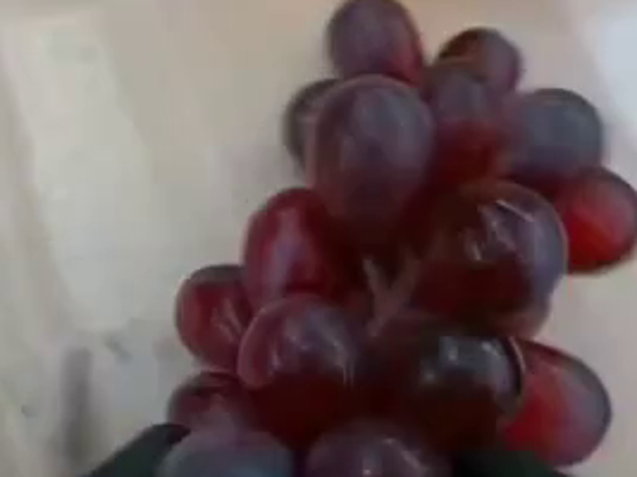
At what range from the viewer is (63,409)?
124mm

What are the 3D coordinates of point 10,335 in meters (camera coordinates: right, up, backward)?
(-0.053, -0.016, -0.126)

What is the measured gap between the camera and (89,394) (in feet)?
0.41

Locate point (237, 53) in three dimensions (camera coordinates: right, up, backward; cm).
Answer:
(-1.6, 3.5, -15.3)

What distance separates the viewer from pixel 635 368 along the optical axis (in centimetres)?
14.8

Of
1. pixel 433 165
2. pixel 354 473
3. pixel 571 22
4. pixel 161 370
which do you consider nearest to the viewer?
pixel 354 473

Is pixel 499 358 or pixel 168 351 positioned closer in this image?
pixel 499 358

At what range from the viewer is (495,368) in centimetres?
9.4

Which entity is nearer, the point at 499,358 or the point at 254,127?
the point at 499,358

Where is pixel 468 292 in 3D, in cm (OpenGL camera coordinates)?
(1.8, -0.7, -9.7)

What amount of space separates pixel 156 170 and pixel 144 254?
1.6cm

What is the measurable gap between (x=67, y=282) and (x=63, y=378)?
0.02 meters

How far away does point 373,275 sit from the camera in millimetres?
106

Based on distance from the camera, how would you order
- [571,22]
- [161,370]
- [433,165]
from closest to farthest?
[433,165], [161,370], [571,22]

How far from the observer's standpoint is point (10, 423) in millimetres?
122

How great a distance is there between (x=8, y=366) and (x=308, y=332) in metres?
0.06

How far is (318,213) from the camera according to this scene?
105 mm

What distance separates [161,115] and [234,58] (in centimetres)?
1.9

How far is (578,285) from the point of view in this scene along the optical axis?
0.15 m

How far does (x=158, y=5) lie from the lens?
0.501 feet

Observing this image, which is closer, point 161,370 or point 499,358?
point 499,358

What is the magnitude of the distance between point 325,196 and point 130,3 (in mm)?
72

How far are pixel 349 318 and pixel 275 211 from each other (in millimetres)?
19
